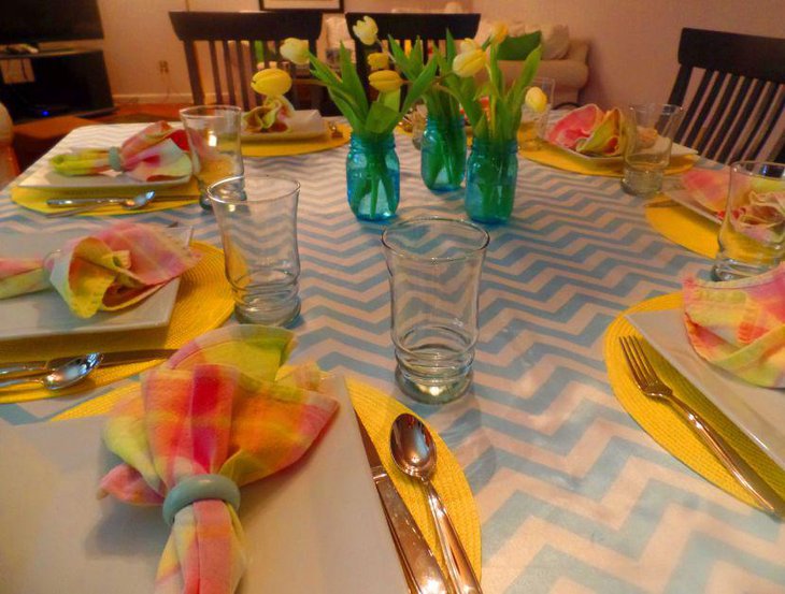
- Distance of the glass tumbler with rim at (x=433, y=303) from the lens?
- 0.627 meters
- Distance of the pink and yellow napkin at (x=134, y=156) from the lens?
- 1.011 meters
- Distance of the yellow woven placemat at (x=379, y=433) from the lens?
- 0.569 meters
- Distance of the point at (x=522, y=393) from the lens?
- 0.617 meters
- Distance of the point at (x=288, y=301) from the lens?
- 0.717 meters
- Distance of the point at (x=555, y=349) from the lens?
- 0.669 meters
- What is the depth value of the point at (x=14, y=267)?
- 0.673 meters
